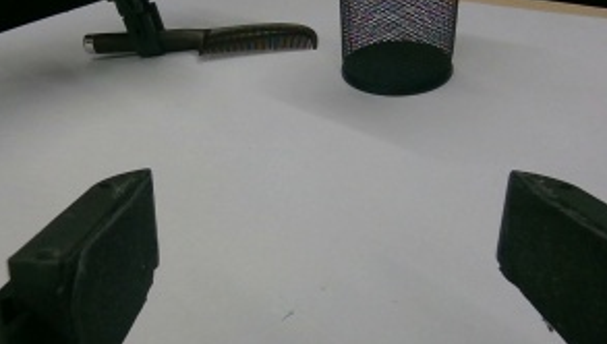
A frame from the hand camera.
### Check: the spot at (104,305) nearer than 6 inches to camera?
yes

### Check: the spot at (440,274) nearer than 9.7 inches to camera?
yes

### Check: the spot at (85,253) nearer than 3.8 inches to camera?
yes

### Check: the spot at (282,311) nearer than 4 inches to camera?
no

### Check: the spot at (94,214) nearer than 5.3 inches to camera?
yes

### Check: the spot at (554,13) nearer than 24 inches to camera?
yes

